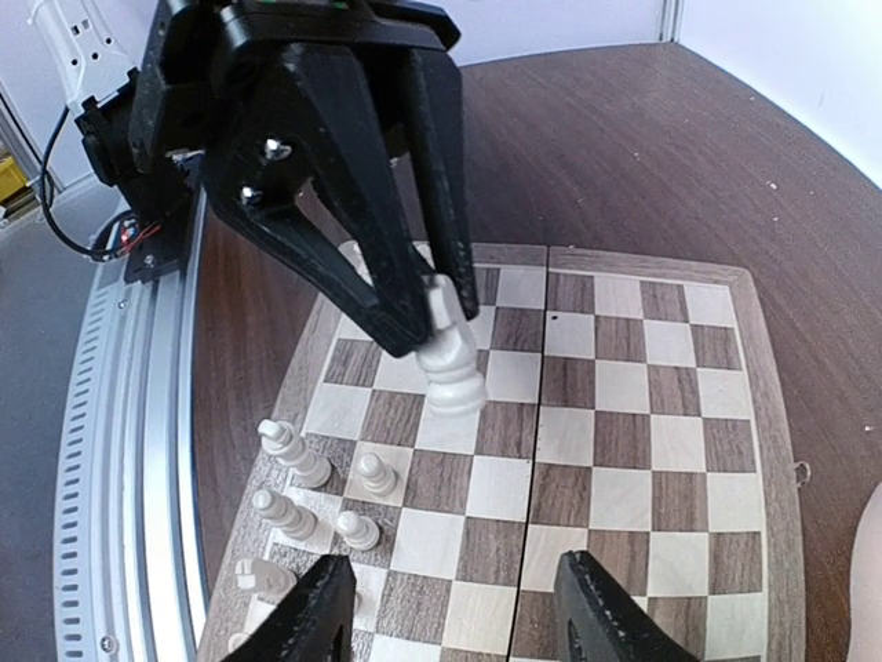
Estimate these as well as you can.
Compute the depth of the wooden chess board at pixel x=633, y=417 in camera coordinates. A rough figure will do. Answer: 9 inches from the camera.
